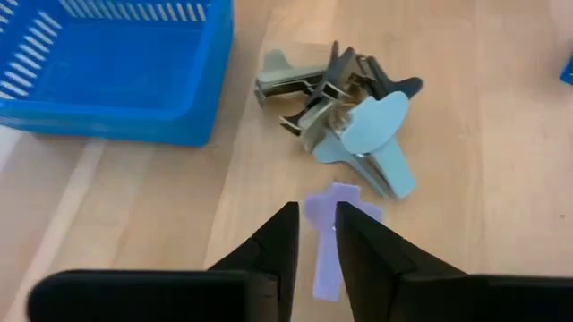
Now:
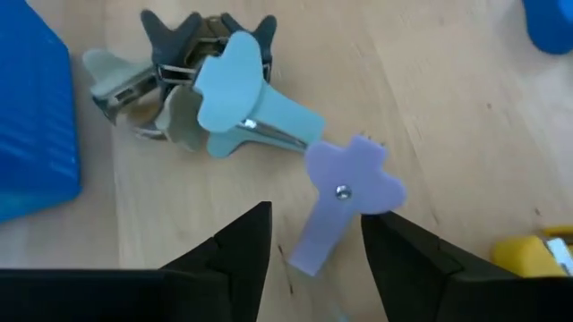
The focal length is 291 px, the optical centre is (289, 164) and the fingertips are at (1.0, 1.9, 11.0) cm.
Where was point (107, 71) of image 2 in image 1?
[275, 66]
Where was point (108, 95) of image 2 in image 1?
[268, 83]
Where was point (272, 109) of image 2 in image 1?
[386, 155]
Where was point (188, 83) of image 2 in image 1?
[336, 102]
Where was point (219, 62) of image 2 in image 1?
[376, 105]
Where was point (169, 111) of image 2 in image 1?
[316, 118]
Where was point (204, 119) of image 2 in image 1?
[346, 141]
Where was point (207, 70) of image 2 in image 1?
[365, 107]
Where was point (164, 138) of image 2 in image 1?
[297, 133]
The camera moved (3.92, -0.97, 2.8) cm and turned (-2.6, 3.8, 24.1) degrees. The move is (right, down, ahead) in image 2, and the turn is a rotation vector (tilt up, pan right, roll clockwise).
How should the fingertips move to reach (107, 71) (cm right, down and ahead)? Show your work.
In image 1: (275, 66)
Lens distortion: small
Corrected for the turn = (275, 66) rotated by (2.6, -3.8, -24.1) degrees = (213, 69)
Disparity in x = 213 − 107 = 106 px
Pixels from centre = 213 − 289 = -76 px
Depth = (focal length × move right − pixels from centre × move ahead) ÷ disparity = (291 × 3.92 − (-76) × 2.8) ÷ 106 = (1140.72 − (-212.8)) ÷ 106 = 1353.52 ÷ 106 = 12.8 cm
Right of the camera = (x − centre x) × depth ÷ focal length = (107 − 289) × 12.8 ÷ 291 = -8.0 cm
Down from the camera = (y − centre y) × depth ÷ focal length = (71 − 164) × 12.8 ÷ 291 = -4.1 cm
From the fingertips = (right, down, depth) − fingertips = (-8.0, -4.1, 12.8) − (1.0, 1.9, 11.0) = (-9.0, -6.0, 1.8) cm
If I closed now, would that point be between the fingertips? no
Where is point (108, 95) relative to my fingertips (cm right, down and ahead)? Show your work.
In image 1: (268, 83)
Lens distortion: small
Corrected for the turn = (268, 83) rotated by (2.6, -3.8, -24.1) degrees = (214, 88)
Disparity in x = 214 − 108 = 106 px
Pixels from centre = 214 − 289 = -75 px
Depth = (focal length × move right − pixels from centre × move ahead) ÷ disparity = (291 × 3.92 − (-75) × 2.8) ÷ 106 = (1140.72 − (-210)) ÷ 106 = 1350.72 ÷ 106 = 12.7 cm
Right of the camera = (x − centre x) × depth ÷ focal length = (108 − 289) × 12.7 ÷ 291 = -7.9 cm
Down from the camera = (y − centre y) × depth ÷ focal length = (95 − 164) × 12.7 ÷ 291 = -3.0 cm
From the fingertips = (right, down, depth) − fingertips = (-7.9, -3.0, 12.7) − (1.0, 1.9, 11.0) = (-8.9, -4.9, 1.7) cm
If I closed now, would that point be between the fingertips? no
